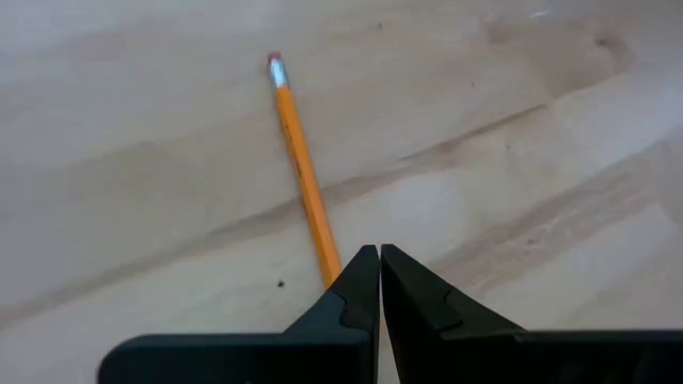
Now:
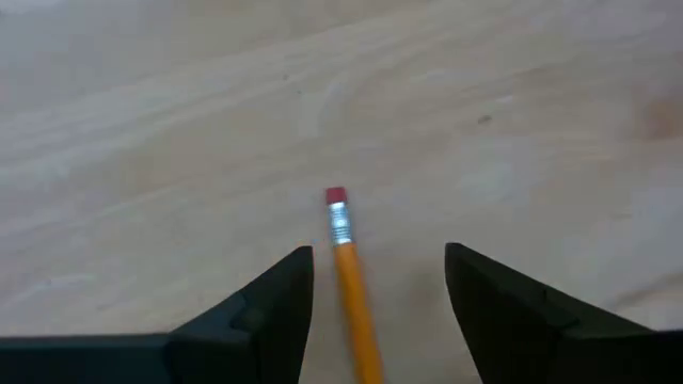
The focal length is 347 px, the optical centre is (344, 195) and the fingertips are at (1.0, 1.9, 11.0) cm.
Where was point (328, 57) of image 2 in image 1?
out of view
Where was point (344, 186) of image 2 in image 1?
[280, 52]
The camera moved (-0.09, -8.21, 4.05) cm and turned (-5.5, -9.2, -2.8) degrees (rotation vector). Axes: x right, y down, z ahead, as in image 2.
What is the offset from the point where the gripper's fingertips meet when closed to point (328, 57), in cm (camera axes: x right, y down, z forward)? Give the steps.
Same point in image 1: out of view, so can't triangulate
Depth by eye ≈ 13.9 cm
Right of the camera = (x - centre x) * depth / focal length = (328 - 344) * 13.9 / 347 = -0.6 cm
Down from the camera = (y - centre y) * depth / focal length = (57 - 195) * 13.9 / 347 = -5.5 cm
Offset = (right, down, depth) - fingertips = (-0.6, -5.5, 13.9) - (1.0, 1.9, 11.0) = (-1.6, -7.4, 2.9) cm
Would closing now pinch that exact spot? no
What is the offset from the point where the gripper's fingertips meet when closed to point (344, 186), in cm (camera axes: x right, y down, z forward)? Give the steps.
Same point in image 1: (280, 52)
Lens distortion: small
Corrected for the turn = (280, 52) rotated by (5.5, 9.2, 2.8) degrees = (343, 12)
Shift in y = 12 - 186 = -174 px
Pixels from centre = 12 - 195 = -183 px
Depth = (focal length * move down - pixels from centre * move ahead) / shift = (347 * (-8.21) - (-183) * 4.05) / (-174) = (-2848.87 - (-741.15)) / (-174) = -2107.72 / (-174) = 12.1 cm
Right of the camera = (x - centre x) * depth / focal length = (344 - 344) * 12.1 / 347 = 0.0 cm
Down from the camera = (y - centre y) * depth / focal length = (186 - 195) * 12.1 / 347 = -0.3 cm
Offset = (right, down, depth) - fingertips = (0.0, -0.3, 12.1) - (1.0, 1.9, 11.0) = (-1.0, -2.2, 1.1) cm
Would closing now pinch that exact spot? no
